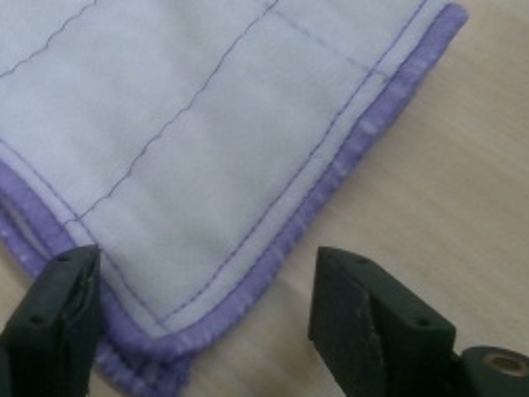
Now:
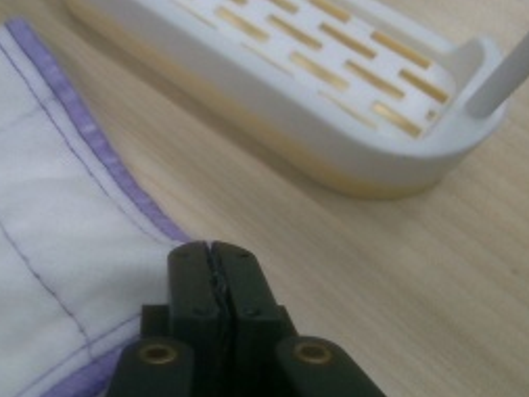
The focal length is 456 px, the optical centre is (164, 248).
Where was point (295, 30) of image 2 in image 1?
out of view
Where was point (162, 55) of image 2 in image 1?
out of view
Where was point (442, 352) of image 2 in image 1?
out of view
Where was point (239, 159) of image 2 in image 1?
out of view
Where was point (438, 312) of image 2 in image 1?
out of view
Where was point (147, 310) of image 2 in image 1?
on the gripper
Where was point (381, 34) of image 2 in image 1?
out of view
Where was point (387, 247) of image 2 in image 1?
out of view
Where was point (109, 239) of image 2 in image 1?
out of view
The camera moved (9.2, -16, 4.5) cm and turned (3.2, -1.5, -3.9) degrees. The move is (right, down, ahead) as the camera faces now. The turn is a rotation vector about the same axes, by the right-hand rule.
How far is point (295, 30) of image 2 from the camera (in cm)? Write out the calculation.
Match in image 1: out of view, so can't triangulate
Estimated depth: about 15.7 cm
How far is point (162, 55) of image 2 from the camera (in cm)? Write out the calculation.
Match in image 1: out of view, so can't triangulate
Estimated depth: about 15.2 cm
